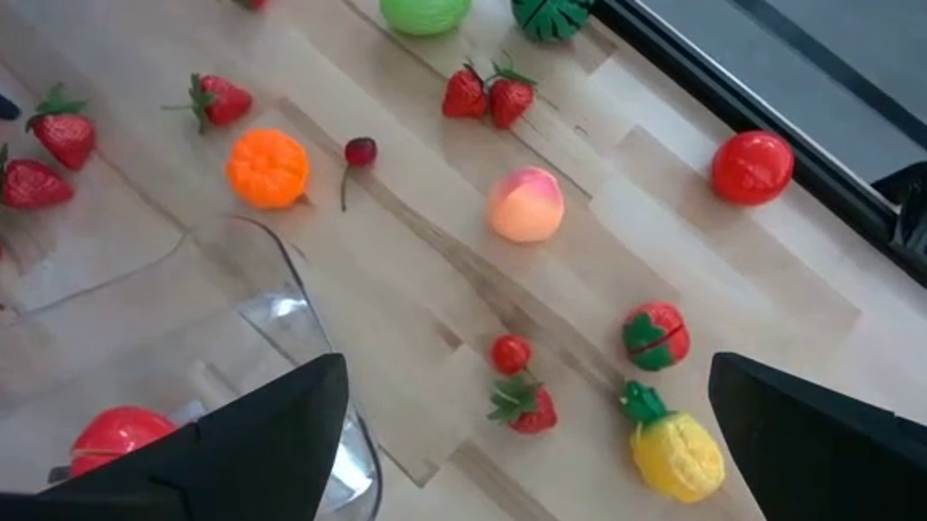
how far is the hand from the yellow toy pineapple at the finger tips
(Unit: centimeters) No need to be exact. Spell it out. -> Twenty-four centimetres
left or right of the gripper, the round red toy fruit at (x=751, y=167)? -> Right
Approach-axis distance from fingertips to the round red toy fruit at (x=751, y=167), please. (Unit: centimeters) No need to be exact. Spell it out. -> Twenty-eight centimetres
Which way must you shift to be aligned with the red strawberry at (x=64, y=129): left or right? -> Left
